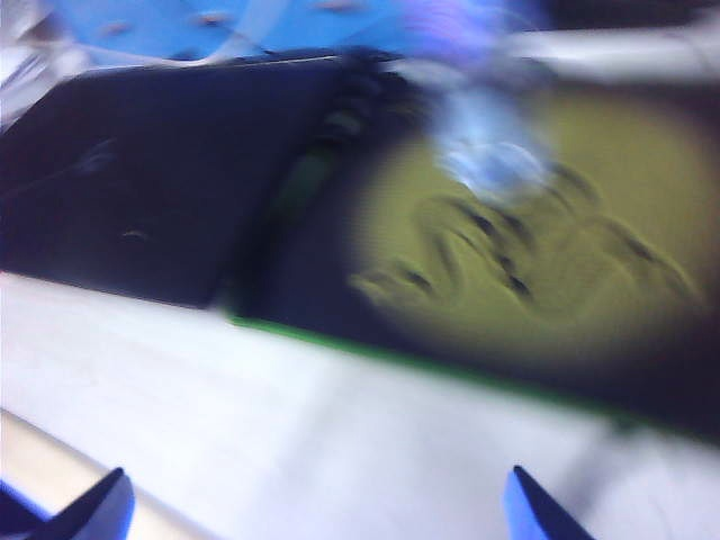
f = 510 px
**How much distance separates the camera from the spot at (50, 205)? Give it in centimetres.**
40.8

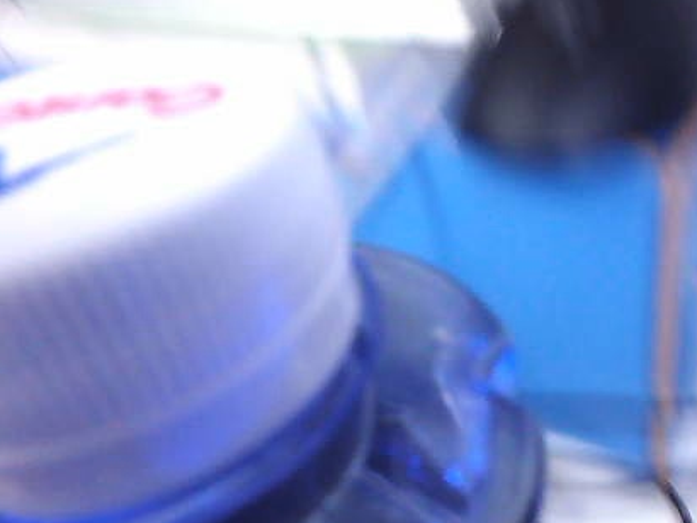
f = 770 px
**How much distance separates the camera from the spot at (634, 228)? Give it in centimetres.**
19.9

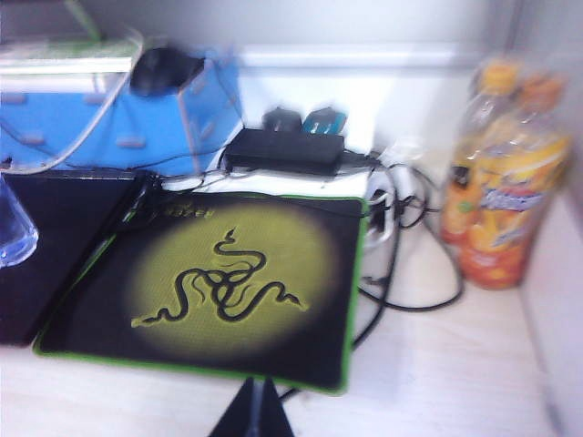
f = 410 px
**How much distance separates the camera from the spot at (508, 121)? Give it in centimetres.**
37.3

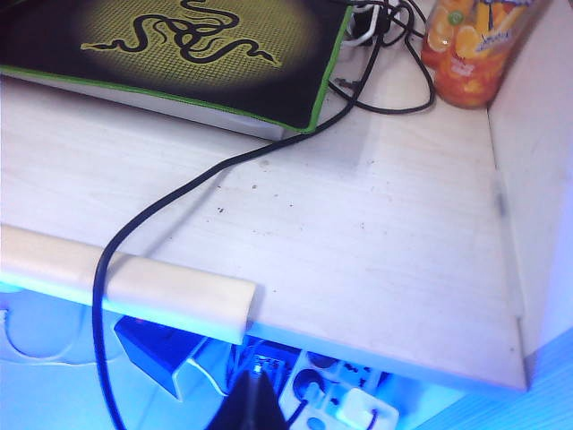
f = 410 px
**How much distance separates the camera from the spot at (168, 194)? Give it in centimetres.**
31.6

